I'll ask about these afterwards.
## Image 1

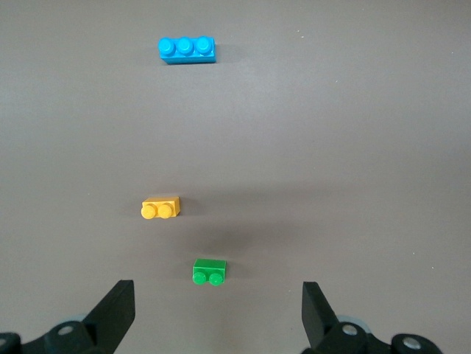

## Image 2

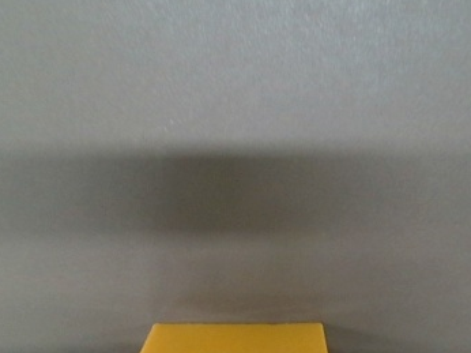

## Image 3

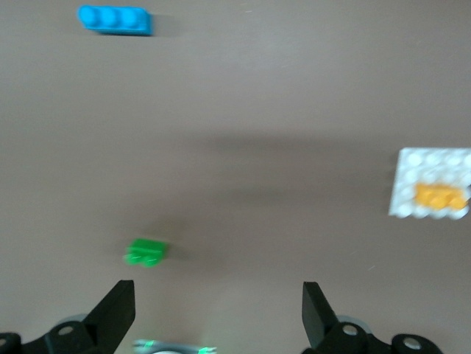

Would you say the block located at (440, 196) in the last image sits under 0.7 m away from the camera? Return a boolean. True
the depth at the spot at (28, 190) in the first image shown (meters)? It's 0.576 m away.
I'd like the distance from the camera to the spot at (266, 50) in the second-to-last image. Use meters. I'd say 0.170 m.
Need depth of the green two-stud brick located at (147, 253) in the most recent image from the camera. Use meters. It's about 0.568 m away.
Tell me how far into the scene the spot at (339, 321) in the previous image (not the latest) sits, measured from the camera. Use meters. It's about 0.184 m away.
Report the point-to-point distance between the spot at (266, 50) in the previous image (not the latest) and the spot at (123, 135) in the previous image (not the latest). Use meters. They're about 0.054 m apart.
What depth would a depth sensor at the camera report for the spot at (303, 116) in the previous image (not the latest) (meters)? Maybe 0.172 m.
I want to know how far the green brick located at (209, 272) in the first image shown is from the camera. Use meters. 0.562 m.
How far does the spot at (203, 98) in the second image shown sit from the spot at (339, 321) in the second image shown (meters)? That's roughly 0.091 m.
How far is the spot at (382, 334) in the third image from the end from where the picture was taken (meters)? Somewhere near 0.618 m.
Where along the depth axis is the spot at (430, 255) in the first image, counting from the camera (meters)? Close to 0.584 m.
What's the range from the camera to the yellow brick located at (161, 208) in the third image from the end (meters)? About 0.524 m.
